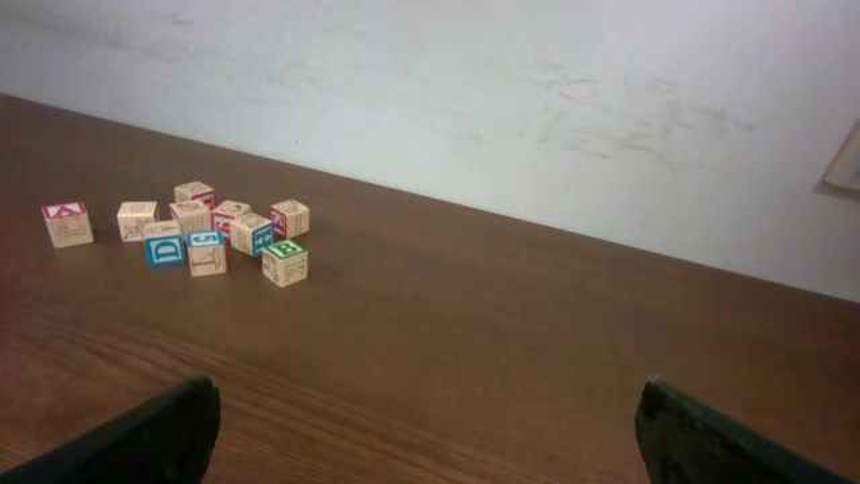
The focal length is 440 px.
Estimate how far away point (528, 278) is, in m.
0.489
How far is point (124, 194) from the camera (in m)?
0.510
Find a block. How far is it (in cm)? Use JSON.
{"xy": [67, 219], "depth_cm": 39.6}
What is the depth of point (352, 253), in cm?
47.7
